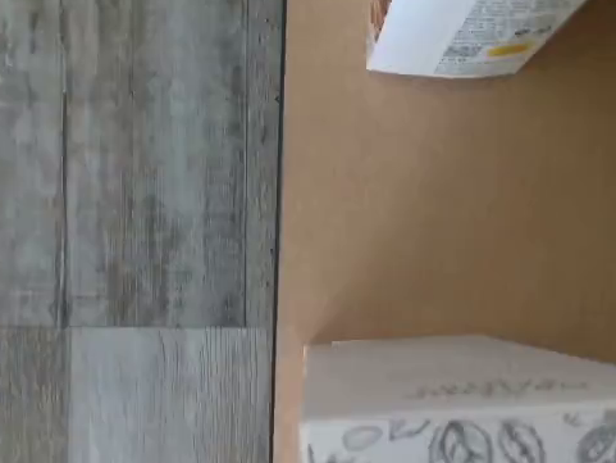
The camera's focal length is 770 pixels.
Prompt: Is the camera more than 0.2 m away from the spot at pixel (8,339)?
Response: yes

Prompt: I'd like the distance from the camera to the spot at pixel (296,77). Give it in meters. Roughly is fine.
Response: 0.30 m

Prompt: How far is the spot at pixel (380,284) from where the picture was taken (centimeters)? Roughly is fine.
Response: 29 cm

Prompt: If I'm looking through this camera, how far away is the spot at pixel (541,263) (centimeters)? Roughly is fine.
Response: 29 cm

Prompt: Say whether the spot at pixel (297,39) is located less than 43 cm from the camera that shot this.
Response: yes

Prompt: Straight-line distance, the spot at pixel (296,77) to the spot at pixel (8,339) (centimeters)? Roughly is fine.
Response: 18 cm

